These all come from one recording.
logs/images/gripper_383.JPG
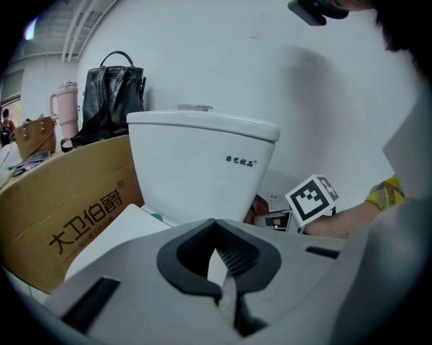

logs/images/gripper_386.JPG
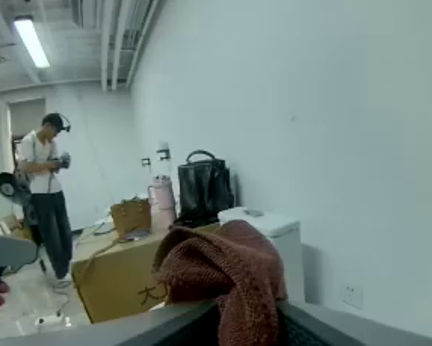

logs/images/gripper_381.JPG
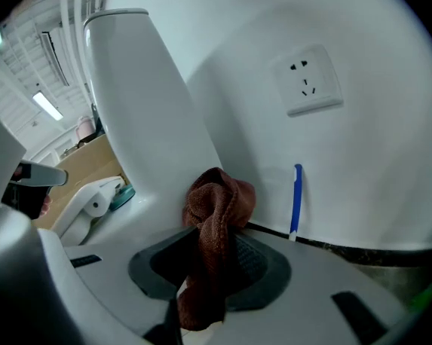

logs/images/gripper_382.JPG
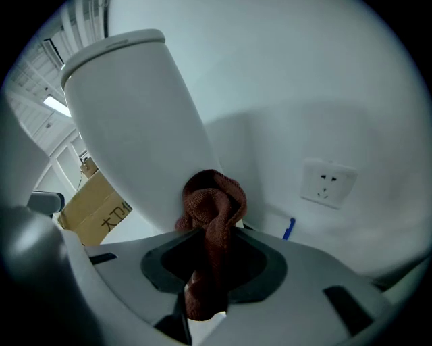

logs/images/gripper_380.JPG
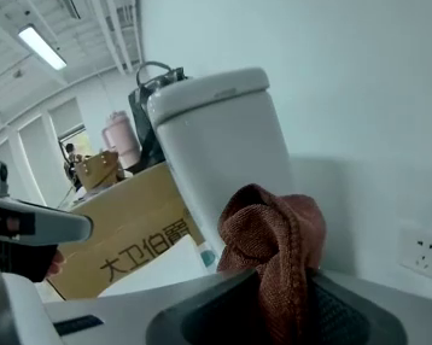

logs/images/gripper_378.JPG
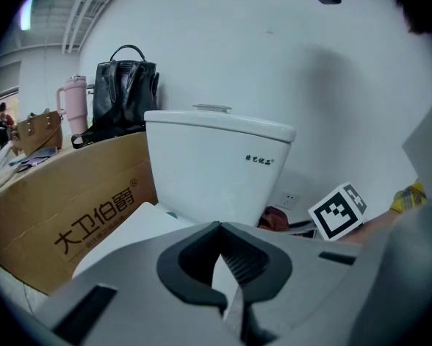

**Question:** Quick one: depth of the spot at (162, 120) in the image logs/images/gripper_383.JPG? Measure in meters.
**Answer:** about 0.169 meters

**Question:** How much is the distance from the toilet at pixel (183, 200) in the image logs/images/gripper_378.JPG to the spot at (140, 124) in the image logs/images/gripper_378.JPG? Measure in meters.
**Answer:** about 0.322 meters

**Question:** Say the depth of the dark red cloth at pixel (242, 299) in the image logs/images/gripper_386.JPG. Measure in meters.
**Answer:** about 0.090 meters

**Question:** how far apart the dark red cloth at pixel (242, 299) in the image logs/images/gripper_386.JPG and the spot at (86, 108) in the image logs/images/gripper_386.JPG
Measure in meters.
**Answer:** about 4.528 meters

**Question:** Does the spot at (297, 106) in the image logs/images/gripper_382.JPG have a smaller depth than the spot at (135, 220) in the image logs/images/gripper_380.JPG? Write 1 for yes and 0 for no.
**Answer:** 1

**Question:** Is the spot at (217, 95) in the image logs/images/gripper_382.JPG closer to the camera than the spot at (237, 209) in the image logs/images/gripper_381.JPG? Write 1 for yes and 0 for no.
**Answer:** 0

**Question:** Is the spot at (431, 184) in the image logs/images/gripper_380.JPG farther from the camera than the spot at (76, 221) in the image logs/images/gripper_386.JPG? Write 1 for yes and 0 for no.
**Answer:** 0

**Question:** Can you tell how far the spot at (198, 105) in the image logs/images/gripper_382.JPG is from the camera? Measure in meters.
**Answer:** about 0.221 meters

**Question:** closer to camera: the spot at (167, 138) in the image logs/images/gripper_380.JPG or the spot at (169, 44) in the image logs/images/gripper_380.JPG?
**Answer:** the spot at (167, 138) in the image logs/images/gripper_380.JPG

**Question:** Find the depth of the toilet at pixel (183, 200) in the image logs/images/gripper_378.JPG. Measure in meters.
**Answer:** about 0.314 meters

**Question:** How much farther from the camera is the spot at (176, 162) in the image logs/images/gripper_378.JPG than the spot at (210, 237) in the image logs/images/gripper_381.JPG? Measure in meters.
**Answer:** 0.176 meters

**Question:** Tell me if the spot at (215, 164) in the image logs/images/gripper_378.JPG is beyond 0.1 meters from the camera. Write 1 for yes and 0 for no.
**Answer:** 1

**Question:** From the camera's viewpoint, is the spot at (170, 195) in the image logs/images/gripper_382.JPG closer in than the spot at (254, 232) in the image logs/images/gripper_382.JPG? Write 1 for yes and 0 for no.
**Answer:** 0

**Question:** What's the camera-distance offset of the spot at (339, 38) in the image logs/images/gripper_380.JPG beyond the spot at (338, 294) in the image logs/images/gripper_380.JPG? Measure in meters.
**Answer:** about 0.099 meters

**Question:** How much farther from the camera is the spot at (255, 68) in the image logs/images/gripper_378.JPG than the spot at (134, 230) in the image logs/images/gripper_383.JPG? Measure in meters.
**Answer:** 0.048 meters

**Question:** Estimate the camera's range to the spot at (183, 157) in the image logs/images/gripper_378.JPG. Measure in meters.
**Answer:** about 0.245 meters

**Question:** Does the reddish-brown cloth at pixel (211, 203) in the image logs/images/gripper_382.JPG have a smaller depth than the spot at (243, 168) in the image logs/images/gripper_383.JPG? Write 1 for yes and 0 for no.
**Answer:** 1

